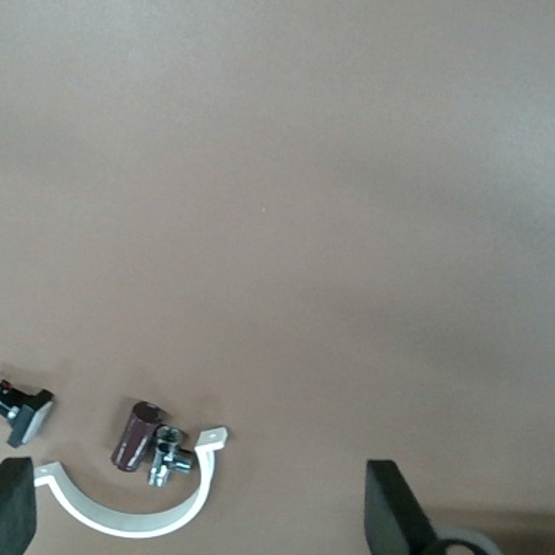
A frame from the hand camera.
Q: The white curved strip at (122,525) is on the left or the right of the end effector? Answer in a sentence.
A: In this image, the white curved strip at (122,525) sits on the gripper's left.
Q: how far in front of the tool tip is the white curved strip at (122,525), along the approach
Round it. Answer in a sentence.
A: The forward distance from the fingertips along the gripper's axis to the white curved strip at (122,525) is 38 cm.
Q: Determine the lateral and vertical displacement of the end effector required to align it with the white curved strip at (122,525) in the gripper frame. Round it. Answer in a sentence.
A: The alignment correction needed for the white curved strip at (122,525) in gripper coordinates is 10 cm left and 22 cm down.
